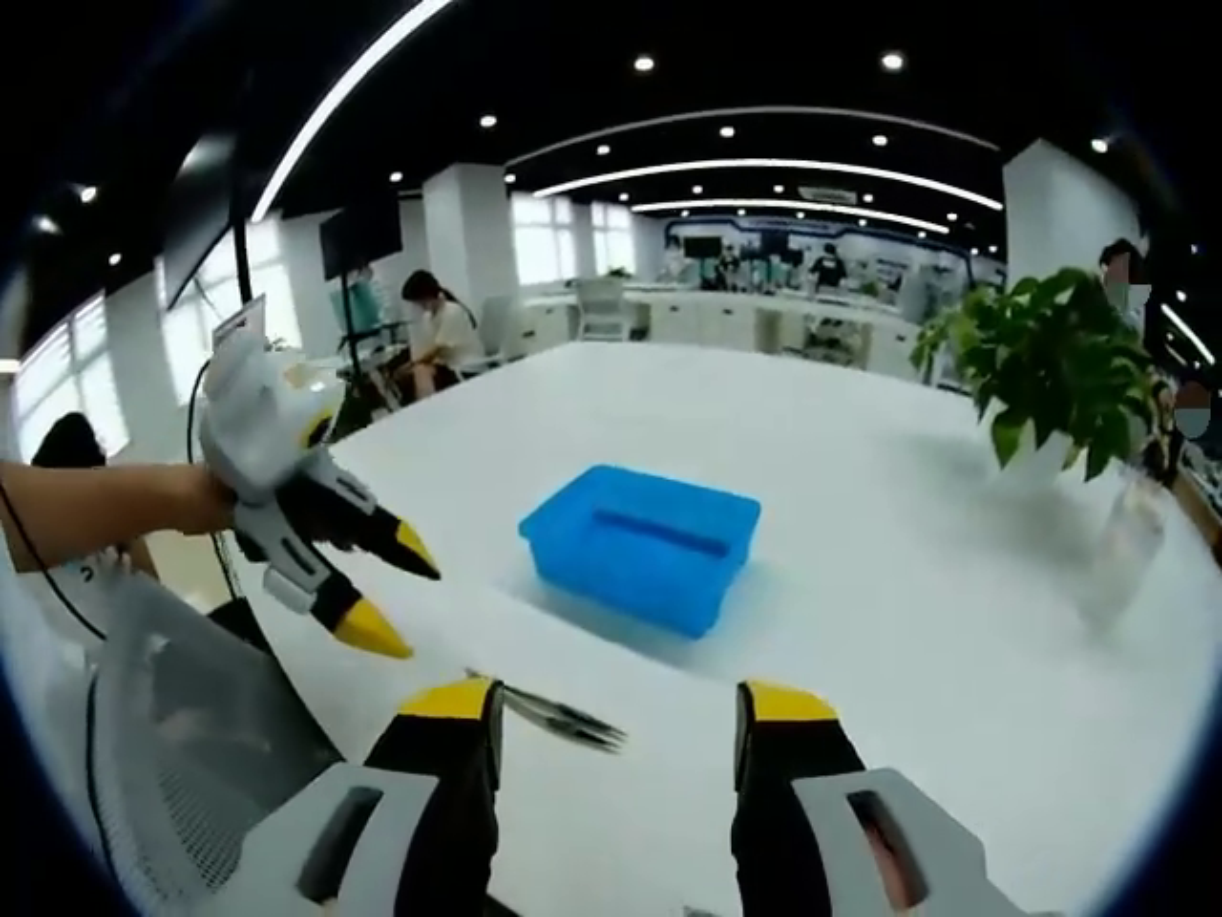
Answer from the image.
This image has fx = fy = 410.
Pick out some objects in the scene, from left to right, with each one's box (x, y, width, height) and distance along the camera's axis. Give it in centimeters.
- black monitor: [319, 193, 84, 88], 130.5 cm
- white office chair: [454, 296, 62, 84], 231.1 cm
- gray mesh chair: [479, 296, 37, 61], 230.8 cm
- metal fork: [502, 682, 124, 73], 22.2 cm
- blue plastic box: [519, 466, 241, 172], 35.6 cm
- white office chair: [577, 277, 55, 65], 295.0 cm
- black monitor: [684, 237, 40, 23], 487.0 cm
- black monitor: [760, 229, 29, 27], 443.9 cm

